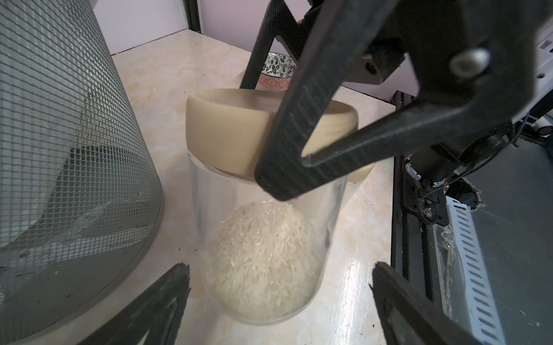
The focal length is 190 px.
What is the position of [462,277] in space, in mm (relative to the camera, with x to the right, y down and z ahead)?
(248, 141, 258)

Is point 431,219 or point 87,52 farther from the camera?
point 431,219

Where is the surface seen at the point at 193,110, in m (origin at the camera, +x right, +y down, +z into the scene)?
(-0.030, -0.018, 0.069)

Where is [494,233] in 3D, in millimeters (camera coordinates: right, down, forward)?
(349, 103, 309)

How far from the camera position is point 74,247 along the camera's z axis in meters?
0.149

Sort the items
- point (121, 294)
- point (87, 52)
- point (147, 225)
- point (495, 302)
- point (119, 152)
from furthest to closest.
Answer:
1. point (495, 302)
2. point (147, 225)
3. point (121, 294)
4. point (119, 152)
5. point (87, 52)

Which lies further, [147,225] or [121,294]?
[147,225]

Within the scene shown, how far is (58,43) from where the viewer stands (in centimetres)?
9.7

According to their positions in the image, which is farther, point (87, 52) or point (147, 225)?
point (147, 225)

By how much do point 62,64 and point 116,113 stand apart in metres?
0.053

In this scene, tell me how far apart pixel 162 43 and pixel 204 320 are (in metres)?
0.594

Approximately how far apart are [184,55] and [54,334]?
518 mm

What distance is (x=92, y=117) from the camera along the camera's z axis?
12.8 centimetres

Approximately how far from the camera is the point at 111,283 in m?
0.194

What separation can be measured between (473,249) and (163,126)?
52.4 cm

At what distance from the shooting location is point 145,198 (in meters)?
0.217

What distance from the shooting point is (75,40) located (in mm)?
107

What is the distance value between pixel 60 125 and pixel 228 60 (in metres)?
0.480

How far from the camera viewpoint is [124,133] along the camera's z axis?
166 millimetres

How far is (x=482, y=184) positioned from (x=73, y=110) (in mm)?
578

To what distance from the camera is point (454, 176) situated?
324 mm

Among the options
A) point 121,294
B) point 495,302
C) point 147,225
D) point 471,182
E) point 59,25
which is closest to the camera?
point 59,25

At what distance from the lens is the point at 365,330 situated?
0.683ft
